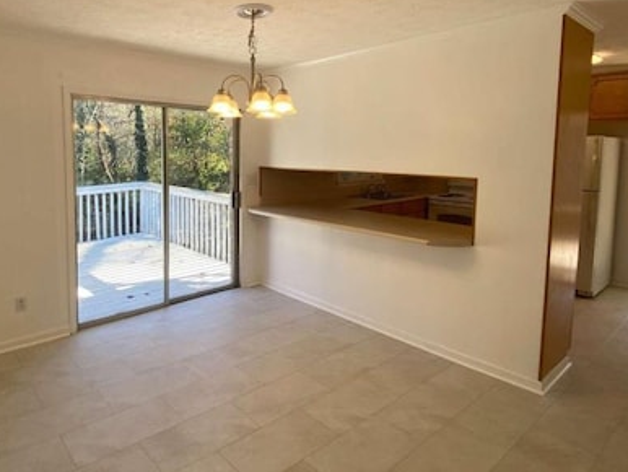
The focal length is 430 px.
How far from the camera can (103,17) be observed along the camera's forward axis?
249 centimetres

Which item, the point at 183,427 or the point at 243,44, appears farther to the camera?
the point at 243,44

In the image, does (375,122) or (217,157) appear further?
(217,157)

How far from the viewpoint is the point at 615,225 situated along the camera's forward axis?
5665 millimetres

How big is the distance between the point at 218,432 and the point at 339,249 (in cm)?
213

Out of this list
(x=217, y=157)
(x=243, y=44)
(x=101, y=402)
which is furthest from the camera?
(x=217, y=157)

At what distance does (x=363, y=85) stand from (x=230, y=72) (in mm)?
1382

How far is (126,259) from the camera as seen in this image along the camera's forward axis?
4660mm

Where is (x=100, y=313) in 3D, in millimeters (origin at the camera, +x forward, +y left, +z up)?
(3811, 1987, -704)

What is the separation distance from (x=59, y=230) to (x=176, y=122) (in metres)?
1.47

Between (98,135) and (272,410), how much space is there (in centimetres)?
258

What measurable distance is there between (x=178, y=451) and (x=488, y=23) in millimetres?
3231

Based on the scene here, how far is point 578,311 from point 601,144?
1.76 meters

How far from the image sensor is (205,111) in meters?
4.13

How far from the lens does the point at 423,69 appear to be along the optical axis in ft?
11.0

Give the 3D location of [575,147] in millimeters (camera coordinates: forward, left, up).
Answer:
(3180, -1686, 622)

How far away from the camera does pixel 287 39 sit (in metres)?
3.25

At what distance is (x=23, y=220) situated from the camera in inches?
119

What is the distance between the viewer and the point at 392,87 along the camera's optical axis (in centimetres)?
355

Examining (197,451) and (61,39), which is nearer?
(197,451)

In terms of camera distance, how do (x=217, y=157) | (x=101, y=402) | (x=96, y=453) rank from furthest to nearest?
(x=217, y=157)
(x=101, y=402)
(x=96, y=453)

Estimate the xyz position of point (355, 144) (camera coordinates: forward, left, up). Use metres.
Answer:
(3.88, -0.33, 0.83)

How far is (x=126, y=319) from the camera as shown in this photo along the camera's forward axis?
12.6ft
